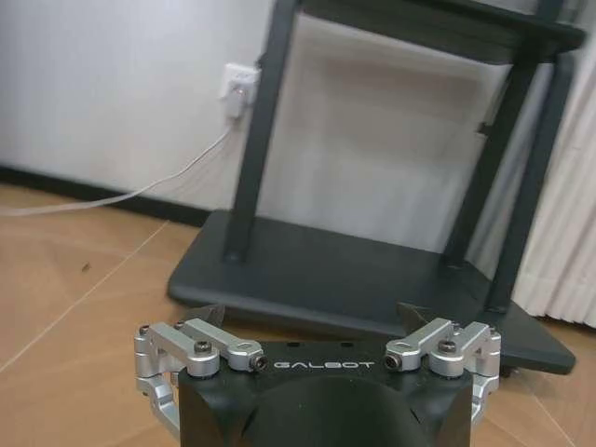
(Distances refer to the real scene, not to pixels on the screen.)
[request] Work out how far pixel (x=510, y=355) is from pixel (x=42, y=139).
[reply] 115.9 cm
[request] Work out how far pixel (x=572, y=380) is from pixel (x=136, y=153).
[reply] 110.7 cm
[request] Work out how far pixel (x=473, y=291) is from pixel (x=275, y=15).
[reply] 67.5 cm
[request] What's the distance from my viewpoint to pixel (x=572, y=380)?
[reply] 71.0 cm
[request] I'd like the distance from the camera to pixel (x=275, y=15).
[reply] 60.3 cm
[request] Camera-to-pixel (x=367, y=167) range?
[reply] 94.4 cm
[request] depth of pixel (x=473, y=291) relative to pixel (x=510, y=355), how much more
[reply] 19.7 cm
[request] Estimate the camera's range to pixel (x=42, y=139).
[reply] 94.5 cm
